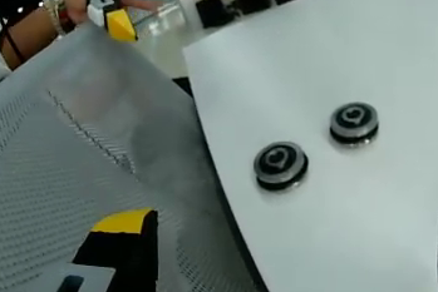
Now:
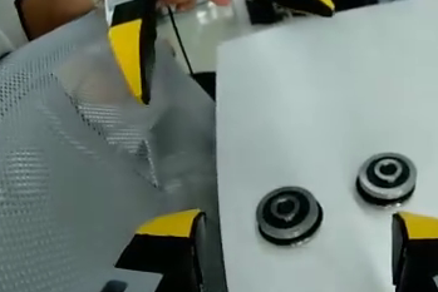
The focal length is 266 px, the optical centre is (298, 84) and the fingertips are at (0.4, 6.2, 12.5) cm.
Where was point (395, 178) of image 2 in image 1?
[360, 120]
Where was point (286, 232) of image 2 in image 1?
[281, 176]
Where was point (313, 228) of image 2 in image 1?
[302, 170]
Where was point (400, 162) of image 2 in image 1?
[363, 108]
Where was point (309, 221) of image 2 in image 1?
[298, 165]
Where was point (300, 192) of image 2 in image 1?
[287, 145]
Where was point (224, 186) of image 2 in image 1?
[217, 153]
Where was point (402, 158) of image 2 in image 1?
[363, 105]
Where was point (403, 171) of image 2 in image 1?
[366, 113]
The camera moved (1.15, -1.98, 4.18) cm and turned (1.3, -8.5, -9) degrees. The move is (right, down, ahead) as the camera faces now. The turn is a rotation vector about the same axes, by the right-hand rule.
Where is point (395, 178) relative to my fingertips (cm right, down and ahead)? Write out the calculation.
Same point in image 1: (360, 120)
Lens distortion: too large to triangulate
Estimated depth ~ 16.2 cm
Right of the camera ~ 6.5 cm
Down from the camera ~ 6.4 cm
From the fingertips = (right, down, depth) - fingertips = (6.5, 6.4, 16.2) - (0.4, 6.2, 12.5) = (6.1, 0.2, 3.7) cm
If I closed now, would that point be between the fingertips? no
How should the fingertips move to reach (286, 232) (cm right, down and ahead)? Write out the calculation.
Same point in image 1: (281, 176)
Lens distortion: too large to triangulate
Estimated depth ~ 14.4 cm
Right of the camera ~ -0.7 cm
Down from the camera ~ 9.1 cm
From the fingertips = (right, down, depth) - fingertips = (-0.7, 9.1, 14.4) - (0.4, 6.2, 12.5) = (-1.1, 2.9, 1.9) cm
If I closed now, would that point be between the fingertips? no
